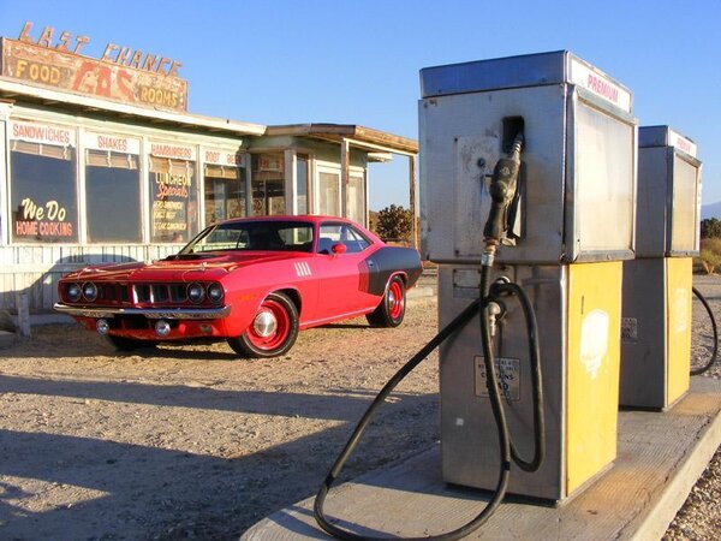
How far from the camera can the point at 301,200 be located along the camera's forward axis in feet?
49.5

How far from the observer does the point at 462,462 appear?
333 centimetres

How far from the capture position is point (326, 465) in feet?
14.8

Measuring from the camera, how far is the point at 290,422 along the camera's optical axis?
5473mm

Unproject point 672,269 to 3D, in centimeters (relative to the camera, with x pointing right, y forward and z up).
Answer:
(202, 507, 0)

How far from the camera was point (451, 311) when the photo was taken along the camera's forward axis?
3354 mm

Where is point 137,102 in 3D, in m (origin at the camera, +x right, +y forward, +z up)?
(-3.75, 13.14, 2.82)

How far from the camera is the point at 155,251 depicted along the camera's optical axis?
12.5 metres

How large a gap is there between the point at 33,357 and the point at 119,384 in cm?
200

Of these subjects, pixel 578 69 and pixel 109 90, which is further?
pixel 109 90

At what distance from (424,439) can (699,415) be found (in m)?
1.70

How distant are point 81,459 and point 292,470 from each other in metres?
1.28

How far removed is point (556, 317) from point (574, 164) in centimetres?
61

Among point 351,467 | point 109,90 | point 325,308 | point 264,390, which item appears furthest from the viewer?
point 109,90

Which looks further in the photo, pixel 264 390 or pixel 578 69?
pixel 264 390

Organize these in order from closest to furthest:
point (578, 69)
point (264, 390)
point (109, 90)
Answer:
point (578, 69), point (264, 390), point (109, 90)

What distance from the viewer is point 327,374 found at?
24.1ft

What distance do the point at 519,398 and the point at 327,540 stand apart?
3.12ft

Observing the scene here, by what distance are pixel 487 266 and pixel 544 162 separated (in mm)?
482

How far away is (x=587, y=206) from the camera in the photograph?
324 cm

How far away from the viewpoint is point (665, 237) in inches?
192

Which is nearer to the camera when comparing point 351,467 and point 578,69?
point 578,69

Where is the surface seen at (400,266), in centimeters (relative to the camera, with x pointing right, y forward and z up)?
(54, 1049, 6)
